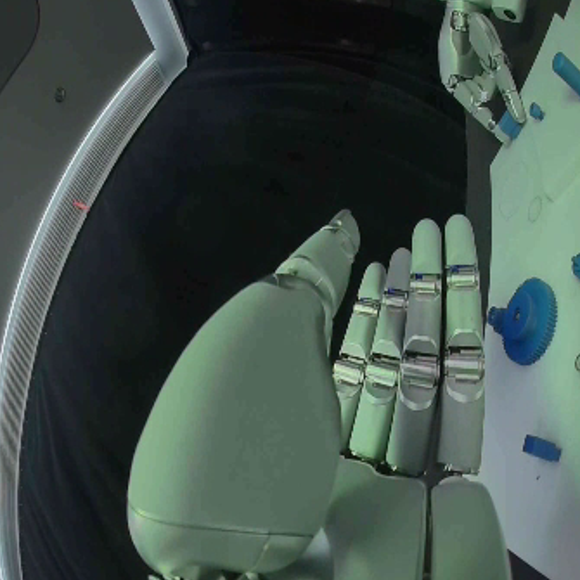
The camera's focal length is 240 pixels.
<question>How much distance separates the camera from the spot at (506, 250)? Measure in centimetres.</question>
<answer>The spot at (506, 250) sits about 20.2 cm away.</answer>
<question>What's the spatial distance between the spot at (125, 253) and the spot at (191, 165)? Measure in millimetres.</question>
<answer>Close to 380 mm.</answer>
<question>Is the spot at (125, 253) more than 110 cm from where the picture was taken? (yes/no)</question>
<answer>No</answer>
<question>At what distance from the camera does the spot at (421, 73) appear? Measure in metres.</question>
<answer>Estimated at 0.793 m.</answer>
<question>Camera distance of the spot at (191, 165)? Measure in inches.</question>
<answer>That's 33.7 in.</answer>
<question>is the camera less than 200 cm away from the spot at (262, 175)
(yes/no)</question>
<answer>Yes</answer>
